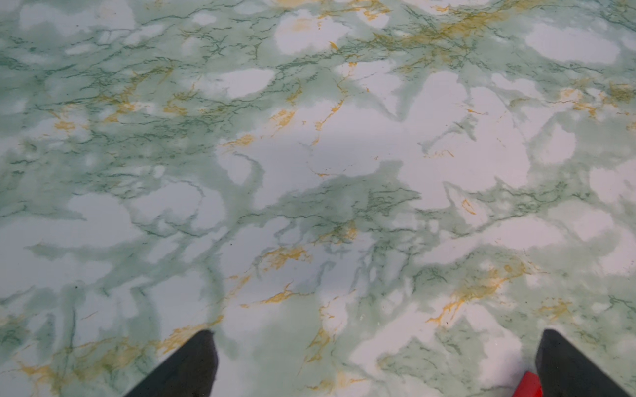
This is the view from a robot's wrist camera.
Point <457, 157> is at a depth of 9 in.
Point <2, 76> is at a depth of 11 in.
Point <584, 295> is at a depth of 8 in.
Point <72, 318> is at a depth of 9 in.
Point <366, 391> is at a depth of 8 in.
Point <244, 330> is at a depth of 8 in.
